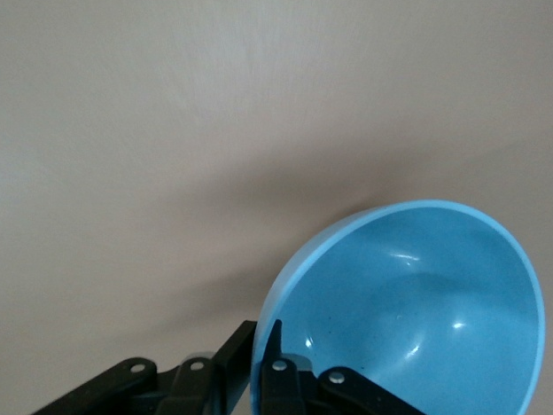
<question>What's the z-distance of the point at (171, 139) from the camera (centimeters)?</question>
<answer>20.3 cm.</answer>
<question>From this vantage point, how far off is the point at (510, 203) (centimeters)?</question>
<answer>20.9 cm.</answer>
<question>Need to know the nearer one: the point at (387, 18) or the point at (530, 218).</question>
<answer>The point at (387, 18).</answer>
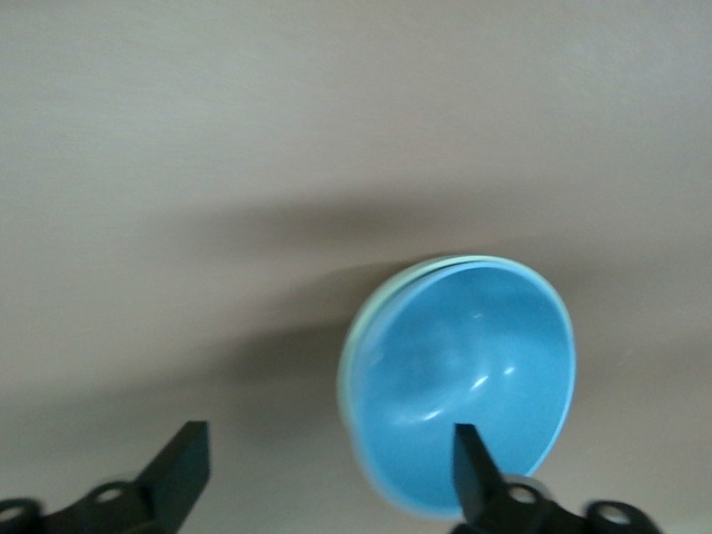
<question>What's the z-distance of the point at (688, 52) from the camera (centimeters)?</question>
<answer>26.5 cm.</answer>
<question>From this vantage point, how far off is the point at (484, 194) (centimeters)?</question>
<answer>26.5 cm.</answer>
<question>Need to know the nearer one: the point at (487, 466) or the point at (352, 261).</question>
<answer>The point at (487, 466).</answer>
